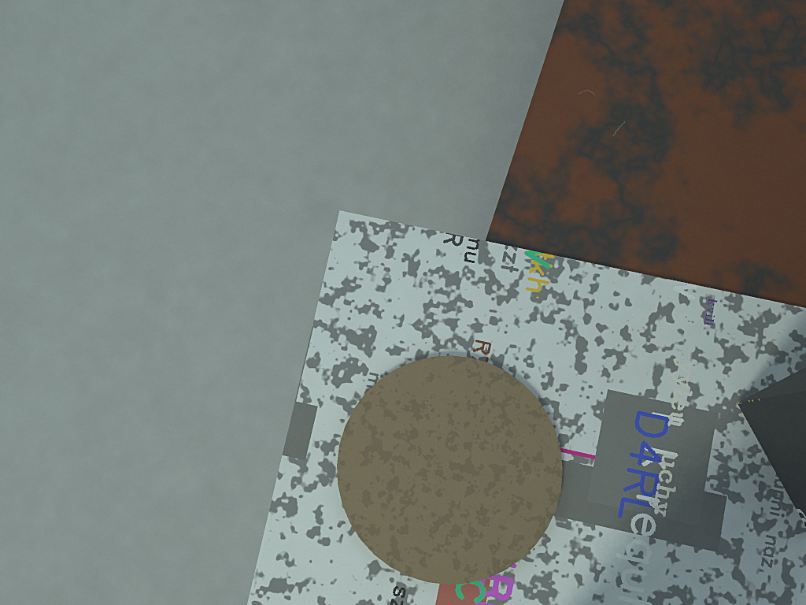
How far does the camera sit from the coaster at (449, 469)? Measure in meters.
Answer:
Roughly 0.375 meters from the viewpoint.
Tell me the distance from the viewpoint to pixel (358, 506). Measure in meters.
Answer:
It's about 0.374 meters away.
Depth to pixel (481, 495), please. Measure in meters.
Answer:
Looks like 0.374 meters.
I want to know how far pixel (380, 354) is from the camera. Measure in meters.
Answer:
Its depth is about 0.387 meters.
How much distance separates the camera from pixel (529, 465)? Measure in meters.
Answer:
0.375 meters, roughly.
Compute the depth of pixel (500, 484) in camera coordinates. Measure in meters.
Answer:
I'd estimate 0.374 meters.
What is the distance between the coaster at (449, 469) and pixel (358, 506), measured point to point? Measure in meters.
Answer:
That's roughly 0.038 meters.
